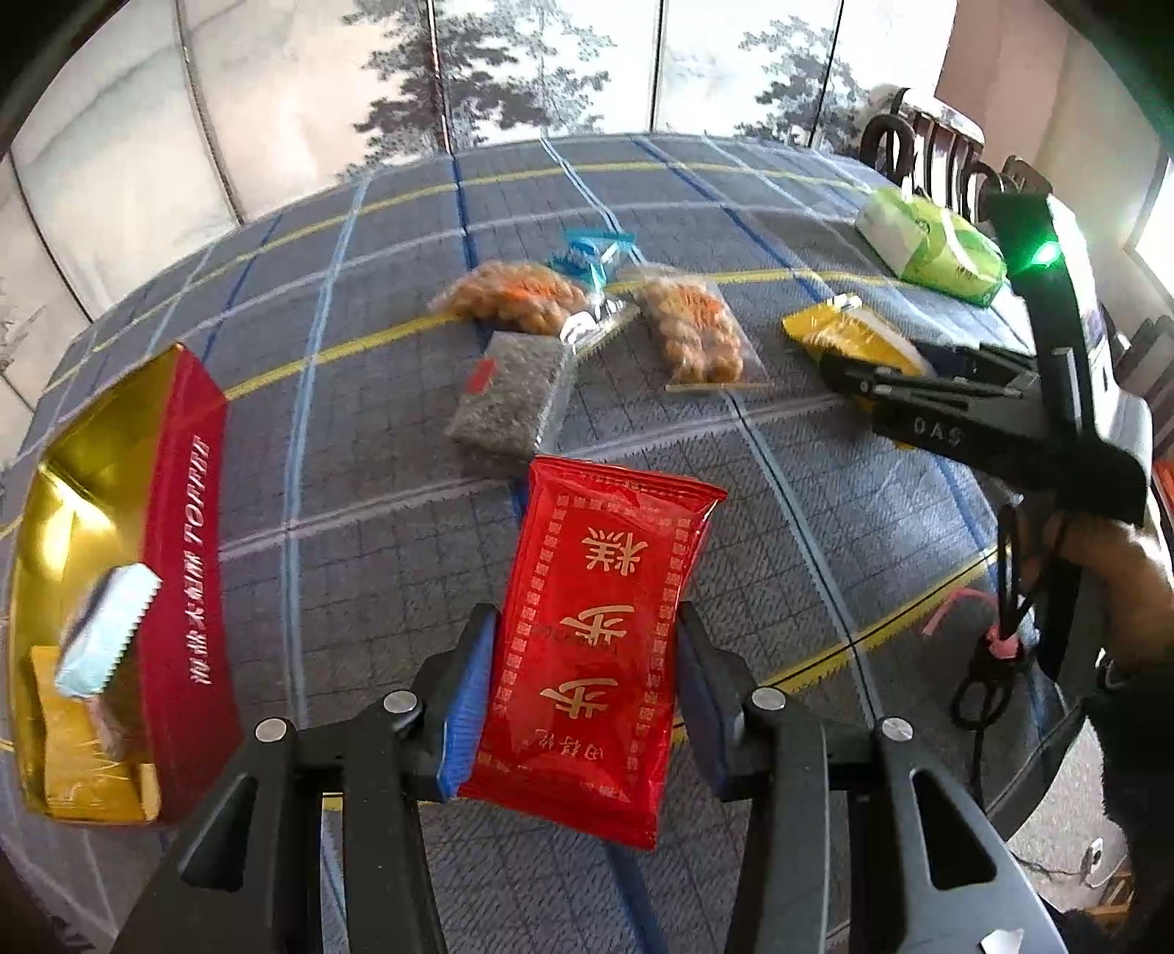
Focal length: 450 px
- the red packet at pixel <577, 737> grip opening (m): 0.04
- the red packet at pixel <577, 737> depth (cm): 9
